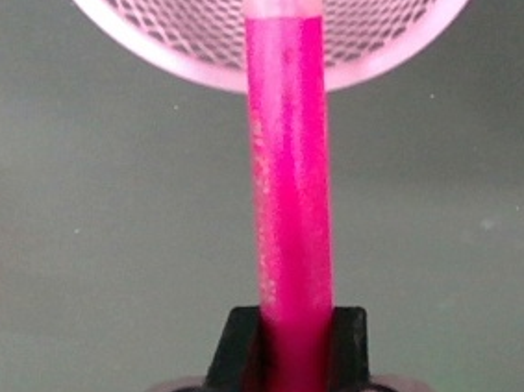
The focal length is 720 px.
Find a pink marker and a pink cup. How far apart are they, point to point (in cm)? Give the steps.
Pink marker: at (293, 211), depth ≈ 14.3 cm
Pink cup: at (99, 10), depth ≈ 14.9 cm
Offset in the image plane ≈ 5.8 cm
Depth offset = 14.9 − 14.3 = 0.6 cm
Distance = √(offset in the image plane² + depth offset²) = √(5.8² + 0.6²) = 5.8 cm
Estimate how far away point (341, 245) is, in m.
0.351
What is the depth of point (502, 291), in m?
0.371
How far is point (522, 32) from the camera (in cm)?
26.6
